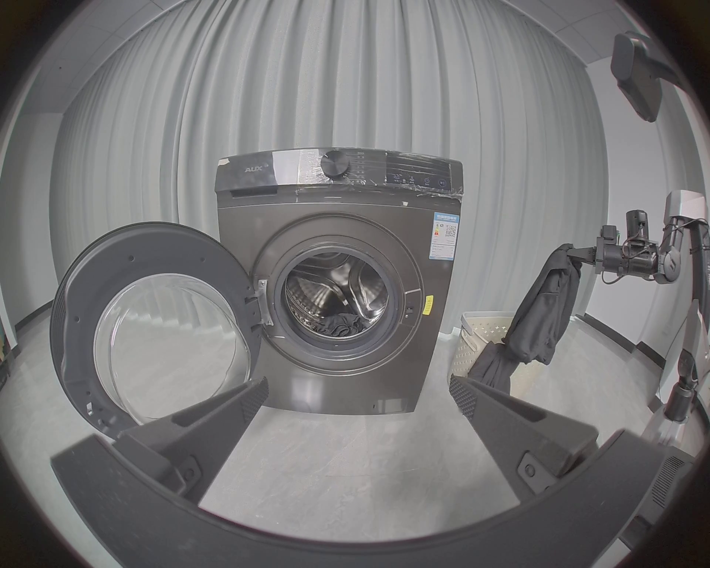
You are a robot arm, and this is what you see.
- Which is nearer to us in this shot, the surface at <519, 193> or the surface at <307, 368>?
- The surface at <307, 368>
- The surface at <271, 362>: less than 22 cm from camera? (yes/no)
- No
- From this vantage point, how far off is the surface at <327, 410>? No need to be exact.
- 63 cm
- Give me the depth of the surface at <444, 411>. No need to be exact.
- 66 cm
- Along the viewing direction, how far away is the surface at <219, 337>? No need to be exact.
- 36 cm
